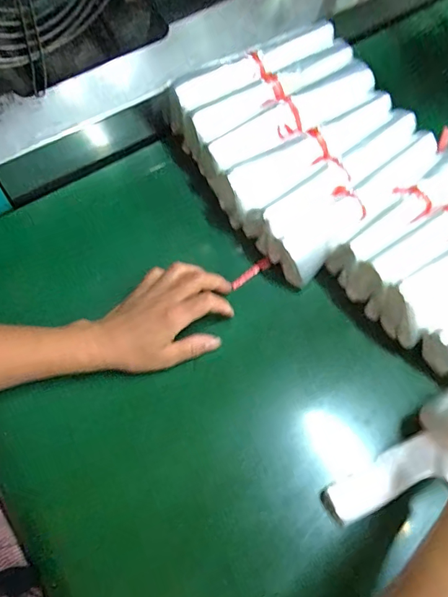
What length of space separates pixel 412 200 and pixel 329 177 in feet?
0.279

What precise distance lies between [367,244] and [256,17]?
0.285 meters

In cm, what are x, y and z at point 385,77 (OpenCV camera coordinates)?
(22.1, -29.4, 64.8)

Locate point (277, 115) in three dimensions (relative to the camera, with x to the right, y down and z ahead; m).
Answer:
(0.055, -0.182, 0.478)

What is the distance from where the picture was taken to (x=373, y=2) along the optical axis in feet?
1.924

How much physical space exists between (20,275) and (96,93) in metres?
0.224

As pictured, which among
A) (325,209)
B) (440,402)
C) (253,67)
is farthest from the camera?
(253,67)

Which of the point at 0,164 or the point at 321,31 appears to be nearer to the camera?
the point at 0,164

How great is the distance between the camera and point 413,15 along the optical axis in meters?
0.624

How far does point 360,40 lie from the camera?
60.2 cm

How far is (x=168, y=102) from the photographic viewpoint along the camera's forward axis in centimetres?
51.2

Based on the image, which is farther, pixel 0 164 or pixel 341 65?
pixel 341 65

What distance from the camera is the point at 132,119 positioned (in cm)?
50.3

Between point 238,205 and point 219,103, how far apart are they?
0.369 ft

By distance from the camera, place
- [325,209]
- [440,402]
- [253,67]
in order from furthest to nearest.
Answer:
[253,67] → [325,209] → [440,402]

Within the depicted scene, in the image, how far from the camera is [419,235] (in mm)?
422

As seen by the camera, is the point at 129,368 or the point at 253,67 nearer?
the point at 129,368

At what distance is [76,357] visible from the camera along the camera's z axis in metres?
0.377

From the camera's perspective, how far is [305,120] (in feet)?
1.579

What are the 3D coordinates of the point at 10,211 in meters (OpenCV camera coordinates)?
(-0.236, -0.089, 0.487)

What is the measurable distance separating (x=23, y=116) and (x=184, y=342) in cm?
26.9

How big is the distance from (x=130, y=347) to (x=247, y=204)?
7.28 inches

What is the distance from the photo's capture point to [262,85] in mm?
497
